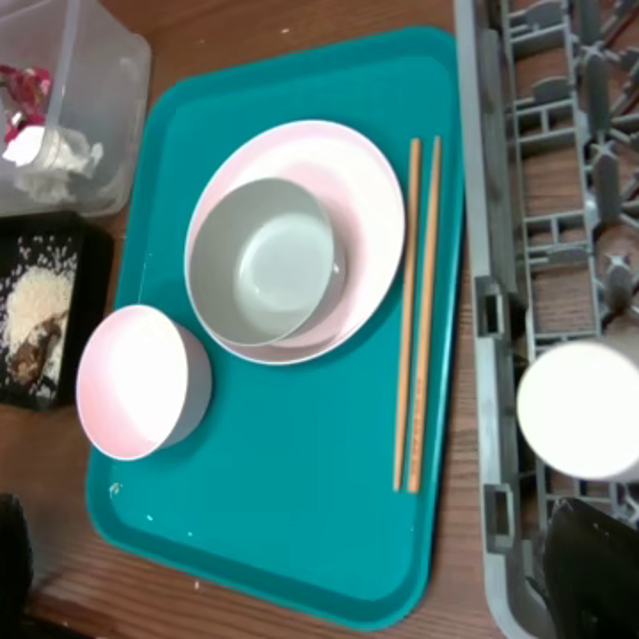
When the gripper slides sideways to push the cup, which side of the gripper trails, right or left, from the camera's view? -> left
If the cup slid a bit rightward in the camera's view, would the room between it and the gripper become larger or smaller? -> larger
